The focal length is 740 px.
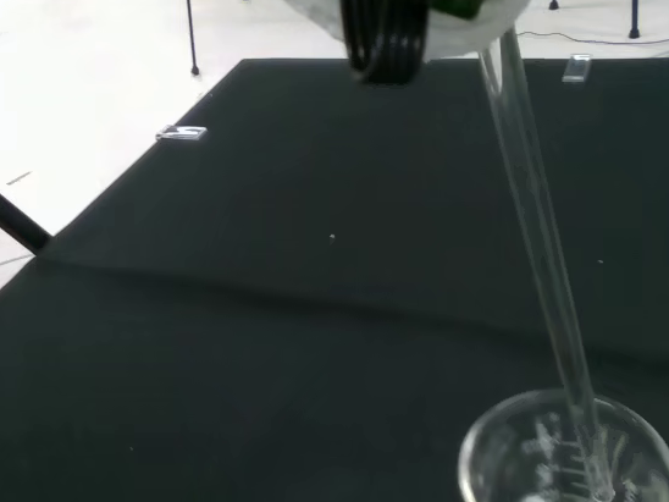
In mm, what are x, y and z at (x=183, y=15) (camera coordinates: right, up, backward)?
(-619, 970, -3078)

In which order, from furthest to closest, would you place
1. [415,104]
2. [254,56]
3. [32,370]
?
1. [254,56]
2. [415,104]
3. [32,370]

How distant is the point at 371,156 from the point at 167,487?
31.3 cm

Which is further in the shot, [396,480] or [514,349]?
[514,349]

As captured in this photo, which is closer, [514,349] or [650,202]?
[514,349]

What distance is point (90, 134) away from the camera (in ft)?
7.96

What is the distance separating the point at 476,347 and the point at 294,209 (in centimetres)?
19.7

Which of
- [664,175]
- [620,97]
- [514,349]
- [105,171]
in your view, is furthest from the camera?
[105,171]

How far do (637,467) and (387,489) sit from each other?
135 mm

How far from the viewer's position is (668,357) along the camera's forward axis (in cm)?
39.3

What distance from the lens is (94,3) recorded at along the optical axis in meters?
3.40

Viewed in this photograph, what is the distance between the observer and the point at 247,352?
0.45 meters

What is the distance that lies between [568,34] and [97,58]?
5.709ft

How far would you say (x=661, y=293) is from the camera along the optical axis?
1.409 feet

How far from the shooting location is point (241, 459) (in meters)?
0.39

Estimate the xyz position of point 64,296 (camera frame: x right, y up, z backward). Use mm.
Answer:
(-191, -32, -530)

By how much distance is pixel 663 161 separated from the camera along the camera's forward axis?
1.722 ft

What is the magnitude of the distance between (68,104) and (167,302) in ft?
7.70

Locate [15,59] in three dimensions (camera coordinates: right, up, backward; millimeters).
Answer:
(-1298, 782, -3059)

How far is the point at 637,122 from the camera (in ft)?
1.86

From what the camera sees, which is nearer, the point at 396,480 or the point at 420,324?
the point at 396,480

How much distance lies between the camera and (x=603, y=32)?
7.569ft

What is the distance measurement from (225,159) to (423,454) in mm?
349
